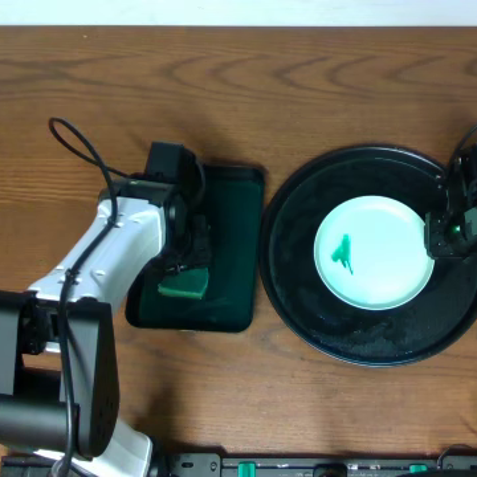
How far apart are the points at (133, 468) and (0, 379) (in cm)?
24.5
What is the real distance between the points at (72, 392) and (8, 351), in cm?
5.7
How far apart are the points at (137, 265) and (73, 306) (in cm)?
13.1
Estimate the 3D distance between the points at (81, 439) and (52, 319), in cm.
9.5
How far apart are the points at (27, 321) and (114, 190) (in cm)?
19.7
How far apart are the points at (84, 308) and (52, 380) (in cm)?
6.7
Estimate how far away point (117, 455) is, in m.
0.597
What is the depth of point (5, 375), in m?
0.451
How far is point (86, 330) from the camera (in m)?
0.445
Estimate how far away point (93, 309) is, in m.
0.455
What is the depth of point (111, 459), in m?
0.582
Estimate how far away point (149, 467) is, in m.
0.685
